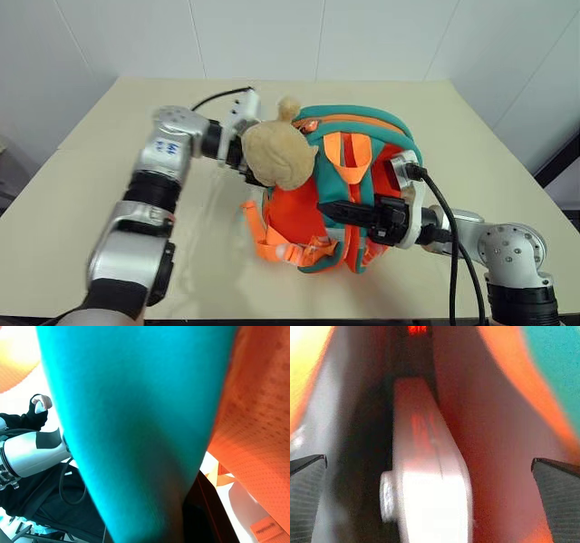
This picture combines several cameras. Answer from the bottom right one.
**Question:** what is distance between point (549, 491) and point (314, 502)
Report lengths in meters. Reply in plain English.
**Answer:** Taking depth into account, point (549, 491) and point (314, 502) are 0.072 meters apart.

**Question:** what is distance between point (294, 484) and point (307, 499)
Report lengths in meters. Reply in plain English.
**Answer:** Taking depth into account, point (294, 484) and point (307, 499) are 0.012 meters apart.

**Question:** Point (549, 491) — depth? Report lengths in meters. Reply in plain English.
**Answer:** The distance from the camera to point (549, 491) is 0.094 meters.

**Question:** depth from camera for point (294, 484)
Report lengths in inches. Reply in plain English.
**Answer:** From where the picture was taken, point (294, 484) is about 2.8 inches away.

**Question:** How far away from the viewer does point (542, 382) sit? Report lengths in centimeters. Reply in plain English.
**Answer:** The range from the camera to point (542, 382) is 9.0 centimeters.

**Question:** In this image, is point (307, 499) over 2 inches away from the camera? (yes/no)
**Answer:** yes

